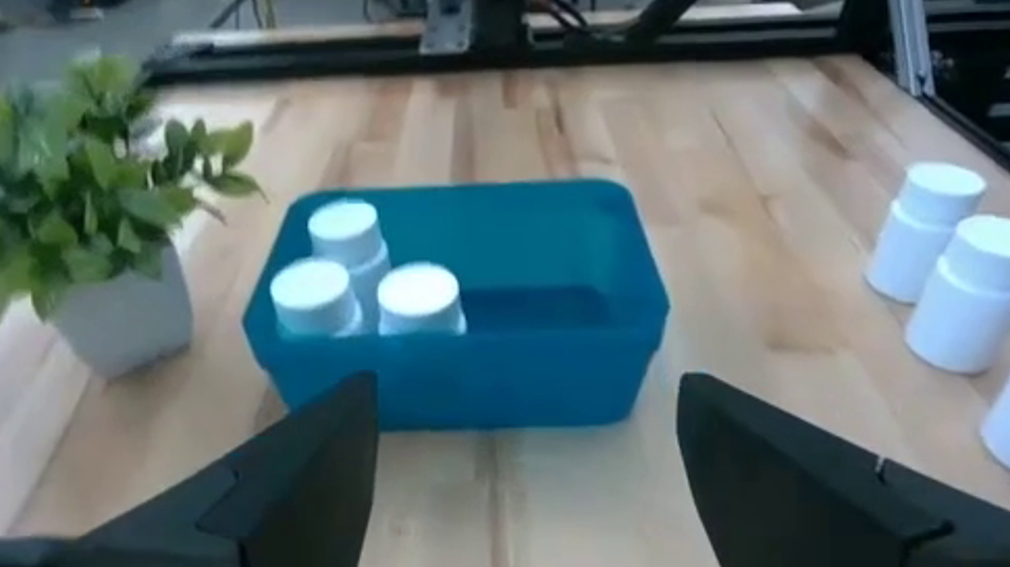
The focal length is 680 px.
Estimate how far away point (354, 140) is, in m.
0.640
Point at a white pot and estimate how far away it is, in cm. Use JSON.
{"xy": [123, 316], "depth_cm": 34.0}
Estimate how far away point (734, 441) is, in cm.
8.6
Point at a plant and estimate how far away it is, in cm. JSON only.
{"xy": [55, 206], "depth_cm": 29.4}
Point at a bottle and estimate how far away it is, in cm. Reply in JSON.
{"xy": [942, 192], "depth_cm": 37.0}
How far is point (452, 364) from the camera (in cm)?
30.1
